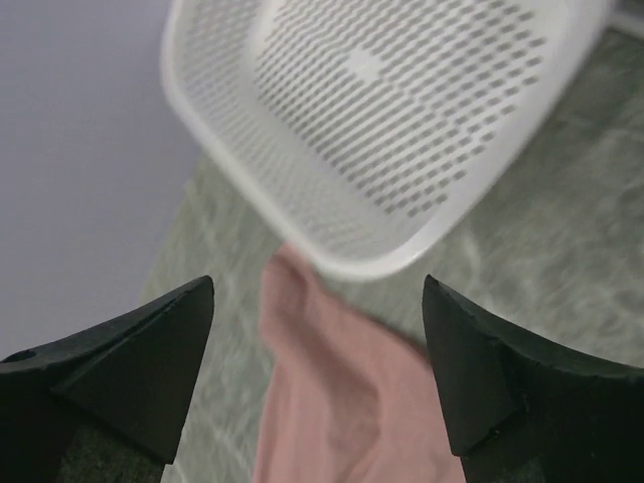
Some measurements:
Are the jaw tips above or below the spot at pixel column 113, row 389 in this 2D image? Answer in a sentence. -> In the 2D image, the jaw tips are above the spot at pixel column 113, row 389.
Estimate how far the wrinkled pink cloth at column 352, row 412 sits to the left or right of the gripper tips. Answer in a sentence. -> It comes to 2.4 cm right.
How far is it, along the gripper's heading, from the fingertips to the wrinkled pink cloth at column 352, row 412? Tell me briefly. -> 2.1 cm or so.
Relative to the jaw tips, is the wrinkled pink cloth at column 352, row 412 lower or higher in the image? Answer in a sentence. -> In the image, the wrinkled pink cloth at column 352, row 412 appears lower than the jaw tips.
